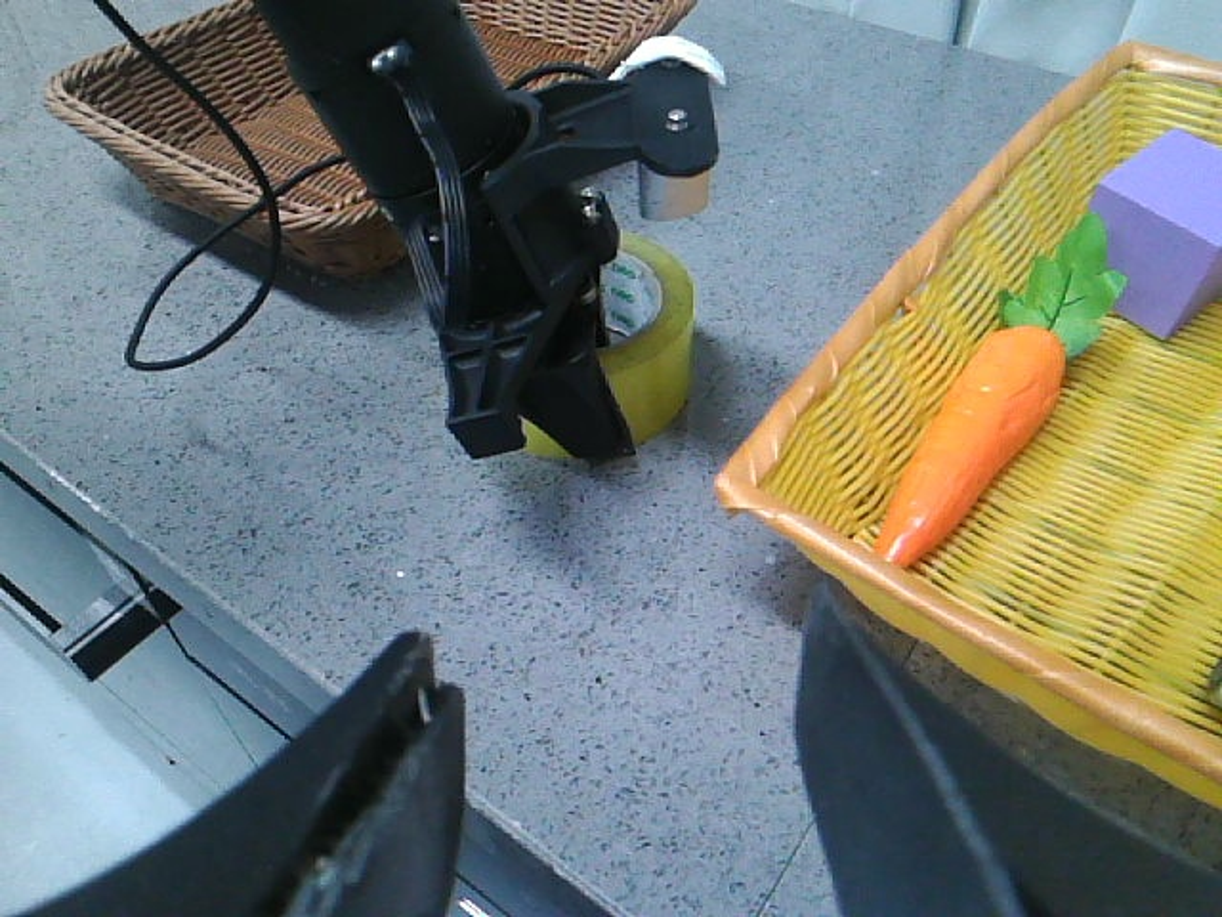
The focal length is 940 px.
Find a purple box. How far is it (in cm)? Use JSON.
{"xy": [1165, 201], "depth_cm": 41.3}
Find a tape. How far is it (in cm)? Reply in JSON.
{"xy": [659, 352], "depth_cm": 38.6}
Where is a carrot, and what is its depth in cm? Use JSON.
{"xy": [974, 430], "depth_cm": 36.9}
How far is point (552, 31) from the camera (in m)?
0.676
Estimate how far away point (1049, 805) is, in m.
0.073
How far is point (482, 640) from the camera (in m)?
0.350
